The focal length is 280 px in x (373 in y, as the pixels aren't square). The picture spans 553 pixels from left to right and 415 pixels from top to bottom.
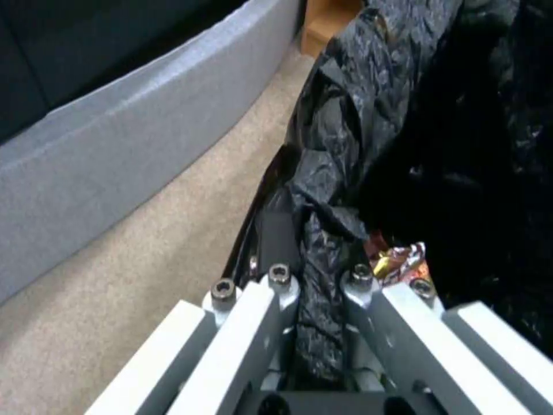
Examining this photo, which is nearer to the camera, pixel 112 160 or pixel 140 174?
pixel 112 160

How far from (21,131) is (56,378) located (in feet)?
0.867

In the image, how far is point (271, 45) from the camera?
0.723 metres

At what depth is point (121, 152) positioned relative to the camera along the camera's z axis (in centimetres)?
46.4

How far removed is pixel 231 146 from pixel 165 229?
0.221 metres

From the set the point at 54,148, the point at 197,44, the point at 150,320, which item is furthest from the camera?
the point at 197,44

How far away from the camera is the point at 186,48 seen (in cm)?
50.4

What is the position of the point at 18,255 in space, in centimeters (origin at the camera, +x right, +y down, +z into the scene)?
(-38.4, 5.3, 41.7)

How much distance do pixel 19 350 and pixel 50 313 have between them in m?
0.050

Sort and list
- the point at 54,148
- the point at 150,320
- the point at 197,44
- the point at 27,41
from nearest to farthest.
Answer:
the point at 27,41
the point at 54,148
the point at 150,320
the point at 197,44

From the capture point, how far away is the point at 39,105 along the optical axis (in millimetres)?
375

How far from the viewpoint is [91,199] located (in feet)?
1.517

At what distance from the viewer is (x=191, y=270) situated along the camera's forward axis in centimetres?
50.9

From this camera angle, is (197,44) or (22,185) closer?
(22,185)

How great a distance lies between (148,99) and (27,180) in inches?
7.33

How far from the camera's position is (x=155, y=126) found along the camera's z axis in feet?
1.627

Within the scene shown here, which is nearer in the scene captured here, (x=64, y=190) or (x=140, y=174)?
(x=64, y=190)

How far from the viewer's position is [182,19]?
0.487 meters

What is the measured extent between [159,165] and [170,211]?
0.236ft

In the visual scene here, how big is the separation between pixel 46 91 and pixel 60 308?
0.255m

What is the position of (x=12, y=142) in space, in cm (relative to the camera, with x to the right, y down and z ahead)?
(-34.0, -6.4, 36.0)

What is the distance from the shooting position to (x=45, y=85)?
1.219ft

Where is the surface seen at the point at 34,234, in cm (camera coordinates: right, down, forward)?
(-36.3, 3.1, 41.9)
